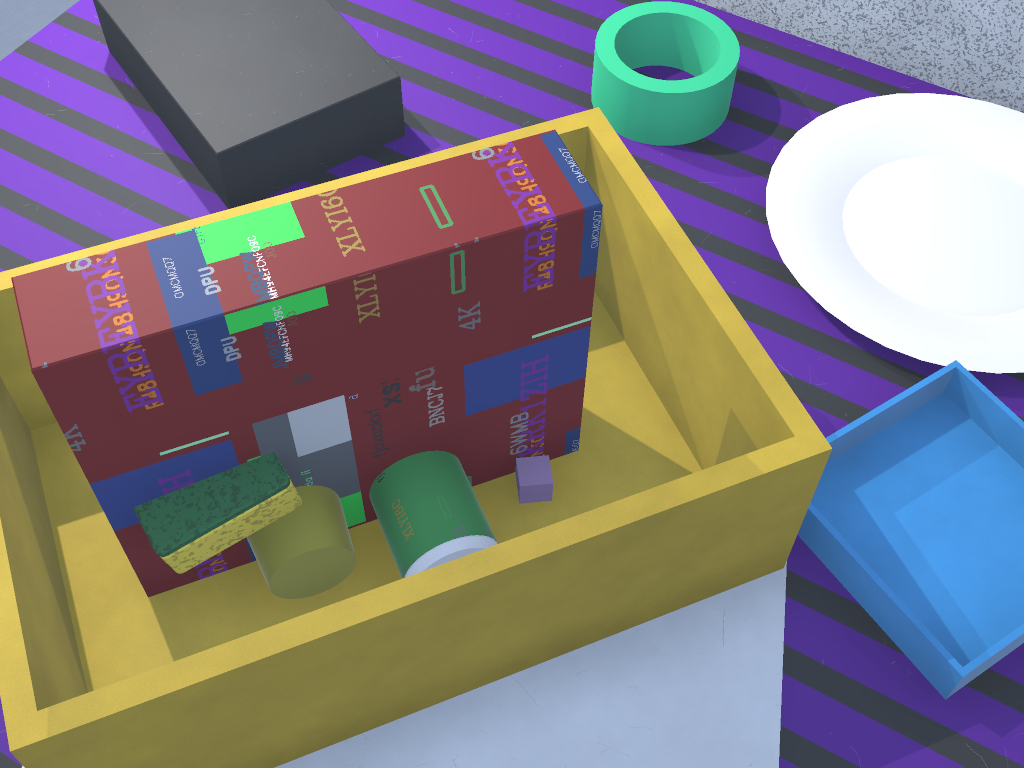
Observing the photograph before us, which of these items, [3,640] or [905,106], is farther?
[905,106]

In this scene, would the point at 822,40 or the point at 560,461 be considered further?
the point at 822,40

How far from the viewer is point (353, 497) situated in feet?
2.13

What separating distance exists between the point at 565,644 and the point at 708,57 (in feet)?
1.55

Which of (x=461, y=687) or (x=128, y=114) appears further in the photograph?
(x=128, y=114)

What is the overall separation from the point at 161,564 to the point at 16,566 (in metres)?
0.10

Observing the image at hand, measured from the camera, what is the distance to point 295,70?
829 millimetres

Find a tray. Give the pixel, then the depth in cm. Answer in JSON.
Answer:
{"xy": [930, 523], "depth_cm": 68.0}

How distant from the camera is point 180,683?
496 mm

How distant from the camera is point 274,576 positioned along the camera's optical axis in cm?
60.7

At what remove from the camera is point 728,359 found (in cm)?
61.6

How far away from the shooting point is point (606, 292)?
75.9 cm

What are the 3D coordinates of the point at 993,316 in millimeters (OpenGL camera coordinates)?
(308, 43, -770)

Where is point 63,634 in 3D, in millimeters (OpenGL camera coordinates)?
(-224, -125, -601)

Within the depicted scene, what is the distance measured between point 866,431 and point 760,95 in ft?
1.03

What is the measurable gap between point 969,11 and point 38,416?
2.237ft

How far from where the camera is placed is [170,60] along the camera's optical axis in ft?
2.74

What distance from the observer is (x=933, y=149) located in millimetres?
860

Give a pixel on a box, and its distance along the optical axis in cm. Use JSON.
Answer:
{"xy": [327, 338], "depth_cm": 54.0}
